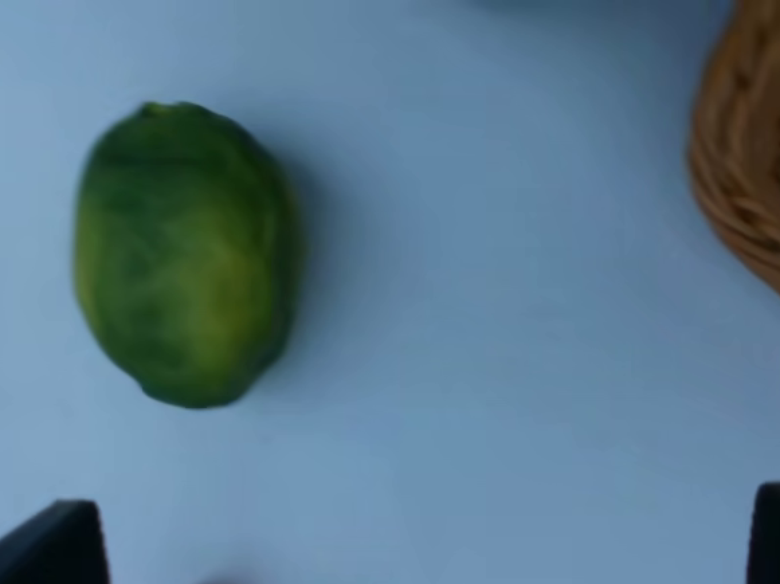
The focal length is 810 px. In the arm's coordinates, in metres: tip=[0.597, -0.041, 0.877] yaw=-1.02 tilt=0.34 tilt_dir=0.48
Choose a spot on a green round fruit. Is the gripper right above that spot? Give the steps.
Green round fruit: pixel (189, 245)
Where the gripper would land: (399, 393)
Error right in the picture ≈ -0.056 m
Error up in the picture ≈ 0.048 m
Picture right, in the arm's axes = (cos(yaw), sin(yaw)) = (cos(-1.02), sin(-1.02)) = (0.523, -0.852)
Picture up, in the arm's axes = (-sin(yaw), cos(yaw)) = (0.852, 0.523)
Move = error right × picture right + error up × picture up = -0.056 × (0.523, -0.852) + 0.048 × (0.852, 0.523) = (0.012, 0.073) m
New position = tip + move = (0.597, -0.041) + (0.012, 0.073) = (0.609, 0.032) m
Length of the move = √(0.012² + 0.073²) = 0.074 m
Lined up (within 0.02 m)? 0.074 ≥ 0.02, so no
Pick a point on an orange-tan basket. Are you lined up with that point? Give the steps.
Orange-tan basket: pixel (759, 144)
Where the gripper would land: (399, 393)
Error right in the picture ≈ 0.097 m
Error up in the picture ≈ 0.073 m
Picture right, in the arm's axes = (cos(yaw), sin(yaw)) = (cos(-1.02), sin(-1.02)) = (0.523, -0.852)
Picture up, in the arm's axes = (-sin(yaw), cos(yaw)) = (0.852, 0.523)
Move = error right × picture right + error up × picture up = 0.097 × (0.523, -0.852) + 0.073 × (0.852, 0.523) = (0.113, -0.044) m
New position = tip + move = (0.597, -0.041) + (0.113, -0.044) = (0.710, -0.085) m
Length of the move = √(0.113² + (-0.044)²) = 0.121 m
Lined up (within 0.02 m)? 0.121 ≥ 0.02, so no
